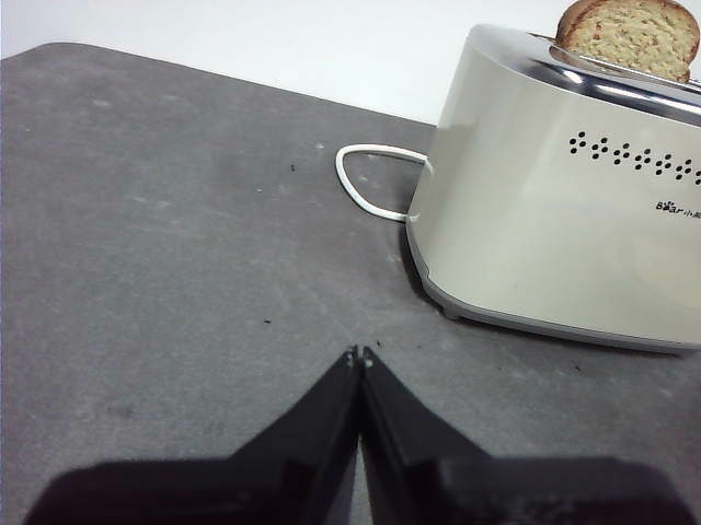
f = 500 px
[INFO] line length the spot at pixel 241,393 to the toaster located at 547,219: 21cm.
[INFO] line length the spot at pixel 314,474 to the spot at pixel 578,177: 27cm.
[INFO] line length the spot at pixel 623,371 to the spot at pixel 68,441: 35cm.
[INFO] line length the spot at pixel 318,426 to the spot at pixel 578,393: 30cm.
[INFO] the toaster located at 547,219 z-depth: 30cm.
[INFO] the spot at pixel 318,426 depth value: 9cm.
